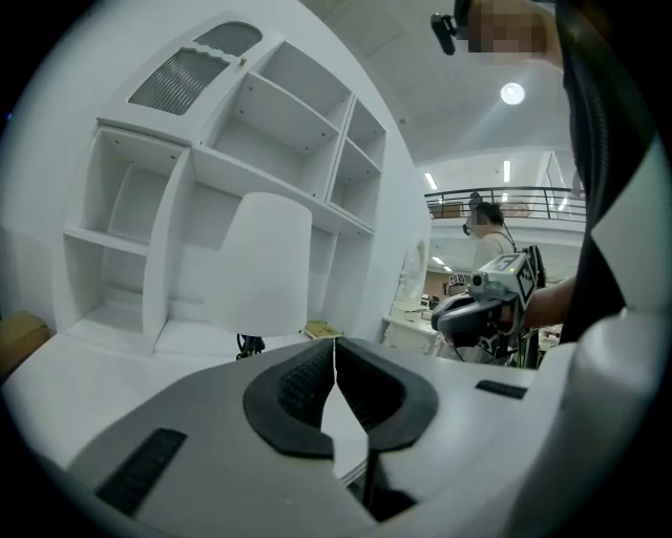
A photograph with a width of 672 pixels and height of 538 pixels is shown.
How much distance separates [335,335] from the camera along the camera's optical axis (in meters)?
0.662

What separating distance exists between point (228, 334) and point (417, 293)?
1.825 meters

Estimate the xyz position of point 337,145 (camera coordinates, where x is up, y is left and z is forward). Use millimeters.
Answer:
(452, -8, 508)

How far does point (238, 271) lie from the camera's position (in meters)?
0.163

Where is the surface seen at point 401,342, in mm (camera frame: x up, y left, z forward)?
(-617, -537, 1161)

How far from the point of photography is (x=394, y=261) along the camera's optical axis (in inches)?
51.89

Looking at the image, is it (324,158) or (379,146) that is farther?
(379,146)

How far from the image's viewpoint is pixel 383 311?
50.38 inches

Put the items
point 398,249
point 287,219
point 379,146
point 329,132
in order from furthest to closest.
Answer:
point 398,249 > point 379,146 > point 329,132 > point 287,219

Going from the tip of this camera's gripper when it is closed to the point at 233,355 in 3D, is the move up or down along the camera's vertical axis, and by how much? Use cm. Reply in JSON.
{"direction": "down", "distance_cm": 20.0}

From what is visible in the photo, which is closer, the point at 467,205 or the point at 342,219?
the point at 342,219

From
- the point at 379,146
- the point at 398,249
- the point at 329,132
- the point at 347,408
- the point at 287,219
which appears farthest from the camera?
the point at 398,249

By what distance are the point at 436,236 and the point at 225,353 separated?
4465 millimetres

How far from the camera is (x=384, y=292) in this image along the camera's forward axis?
1.255 m

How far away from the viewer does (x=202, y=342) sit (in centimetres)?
36.1

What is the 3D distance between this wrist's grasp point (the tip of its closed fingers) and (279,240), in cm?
13.6

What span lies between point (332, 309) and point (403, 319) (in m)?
0.799

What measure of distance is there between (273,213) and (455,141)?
5063 mm

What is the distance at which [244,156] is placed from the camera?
1.649ft

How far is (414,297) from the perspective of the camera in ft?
5.361

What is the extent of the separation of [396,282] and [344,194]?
920 mm

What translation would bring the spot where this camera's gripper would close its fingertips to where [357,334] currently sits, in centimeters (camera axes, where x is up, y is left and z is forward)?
(-27.2, -9.7, 60.3)

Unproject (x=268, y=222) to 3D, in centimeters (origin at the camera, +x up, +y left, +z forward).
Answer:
(5.3, 8.1, 17.9)

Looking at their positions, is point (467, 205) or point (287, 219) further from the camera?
point (467, 205)

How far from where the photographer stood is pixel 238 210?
0.185m

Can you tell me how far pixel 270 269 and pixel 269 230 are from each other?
0.047m

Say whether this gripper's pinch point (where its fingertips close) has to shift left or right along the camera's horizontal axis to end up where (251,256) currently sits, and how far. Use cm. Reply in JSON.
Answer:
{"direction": "left", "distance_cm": 10.4}
